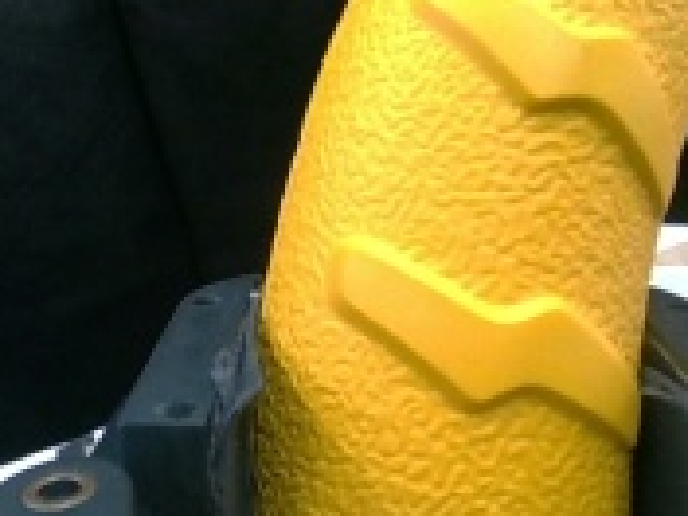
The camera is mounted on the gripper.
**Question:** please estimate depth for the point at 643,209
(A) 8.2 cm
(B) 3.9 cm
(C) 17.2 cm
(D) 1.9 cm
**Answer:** (A)

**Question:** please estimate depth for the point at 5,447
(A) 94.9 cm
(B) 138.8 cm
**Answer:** (B)

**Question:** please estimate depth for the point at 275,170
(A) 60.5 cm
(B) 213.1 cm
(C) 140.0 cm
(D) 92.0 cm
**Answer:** (C)

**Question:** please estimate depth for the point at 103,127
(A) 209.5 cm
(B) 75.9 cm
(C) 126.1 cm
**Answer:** (C)

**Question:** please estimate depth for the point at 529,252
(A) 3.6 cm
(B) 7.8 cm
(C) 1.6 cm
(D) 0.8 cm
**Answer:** (B)

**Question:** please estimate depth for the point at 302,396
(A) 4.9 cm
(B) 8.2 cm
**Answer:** (B)

